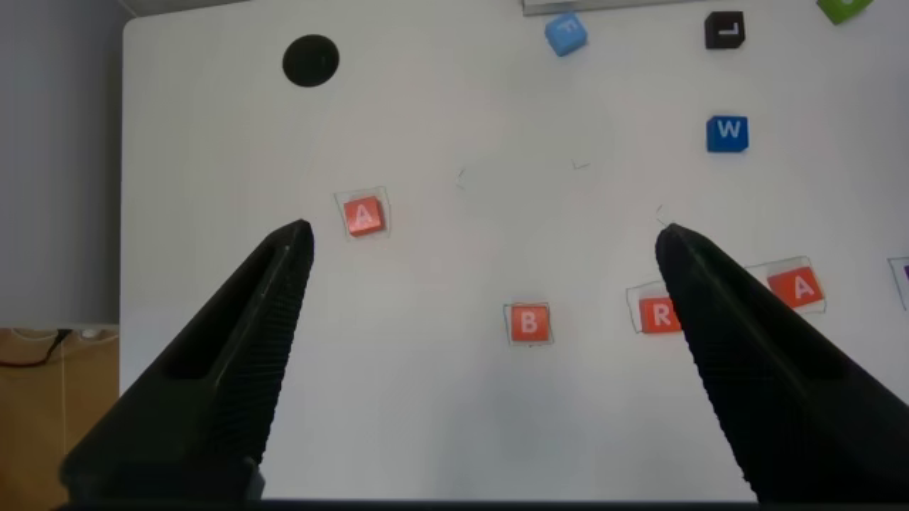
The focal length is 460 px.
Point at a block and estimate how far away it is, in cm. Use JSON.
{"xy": [565, 34], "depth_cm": 43.4}
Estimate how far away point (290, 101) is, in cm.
45.8
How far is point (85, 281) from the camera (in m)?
0.441
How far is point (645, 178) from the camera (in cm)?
42.3
